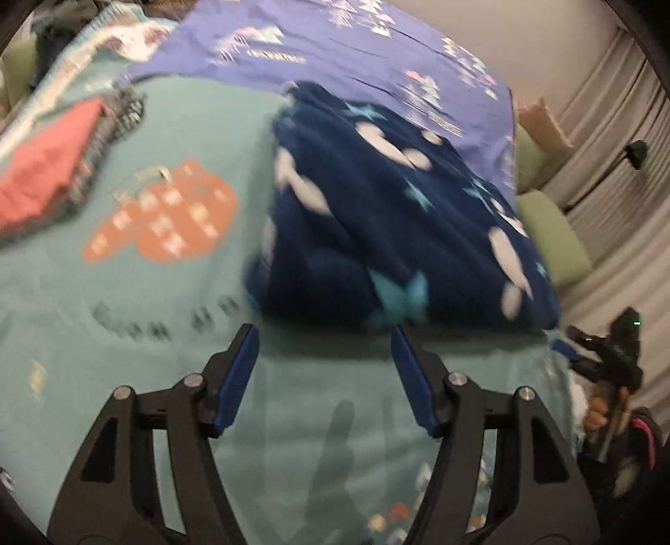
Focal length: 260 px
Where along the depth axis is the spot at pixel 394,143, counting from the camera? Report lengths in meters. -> 0.244
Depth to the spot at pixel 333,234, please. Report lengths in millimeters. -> 137
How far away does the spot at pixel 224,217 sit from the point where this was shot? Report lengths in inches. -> 7.1
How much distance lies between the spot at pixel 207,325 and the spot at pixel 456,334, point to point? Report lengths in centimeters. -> 17.2
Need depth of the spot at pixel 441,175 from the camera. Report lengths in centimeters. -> 23.1
